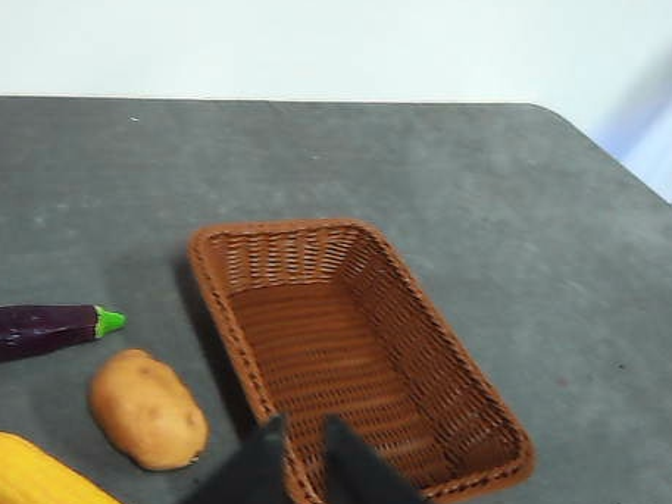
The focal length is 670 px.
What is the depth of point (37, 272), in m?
0.570
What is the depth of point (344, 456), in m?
0.109
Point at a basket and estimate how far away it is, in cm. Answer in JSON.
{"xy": [330, 329], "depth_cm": 60.7}
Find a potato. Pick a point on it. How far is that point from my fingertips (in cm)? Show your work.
Where the fingertips would meet: at (303, 437), depth ~ 13.3 cm
Potato: at (143, 407), depth ~ 43.6 cm
Forward = object depth - fingertip depth = 43.6 - 13.3 = 30.3 cm
Right of the fingertips ~ -10.5 cm
Down from the fingertips ~ 4.2 cm
Straight-line distance = sqrt(forward**2 + right**2 + down**2) = sqrt(30.3**2 + (-10.5)**2 + 4.2**2) = 32.3 cm
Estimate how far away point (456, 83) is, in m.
1.039
